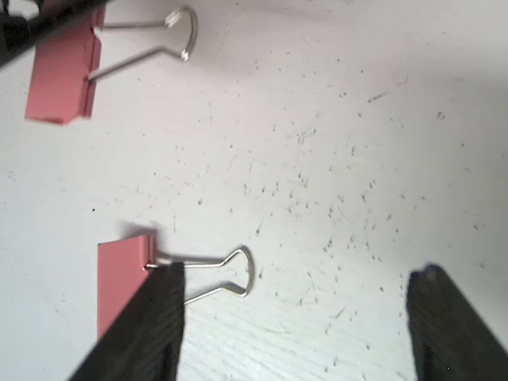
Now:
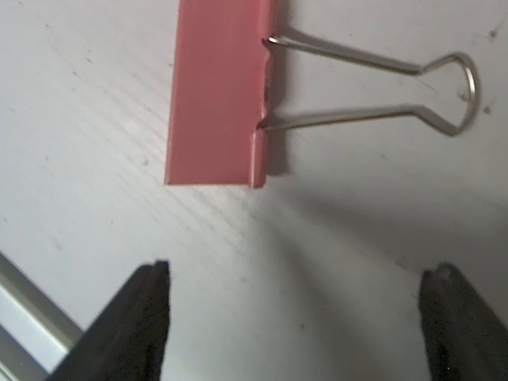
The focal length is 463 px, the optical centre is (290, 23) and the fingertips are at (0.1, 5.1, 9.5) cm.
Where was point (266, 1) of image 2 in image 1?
[143, 245]
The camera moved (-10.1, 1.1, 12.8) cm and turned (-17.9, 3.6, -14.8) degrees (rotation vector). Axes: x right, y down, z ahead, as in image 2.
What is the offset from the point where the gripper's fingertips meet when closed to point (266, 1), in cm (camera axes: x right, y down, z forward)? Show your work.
In image 1: (143, 245)
Lens distortion: small
With the camera's turn undone = (143, 245) rotated by (17.9, -3.6, 14.8) degrees = (92, 46)
Shift in x = 92 - 266 = -174 px
Pixels from centre = 92 - 290 = -198 px
Depth = (focal length * move right - pixels from centre * move ahead) / shift = (463 * (-10.1) - (-198) * 12.8) / (-174) = (-4676.3 - (-2534.4)) / (-174) = -2141.9 / (-174) = 12.3 cm
Right of the camera = (x - centre x) * depth / focal length = (266 - 290) * 12.3 / 463 = -0.6 cm
Down from the camera = (y - centre y) * depth / focal length = (1 - 23) * 12.3 / 463 = -0.6 cm
From the fingertips = (right, down, depth) - fingertips = (-0.6, -0.6, 12.3) - (0.1, 5.1, 9.5) = (-0.7, -5.7, 2.8) cm
Between the fingers? no
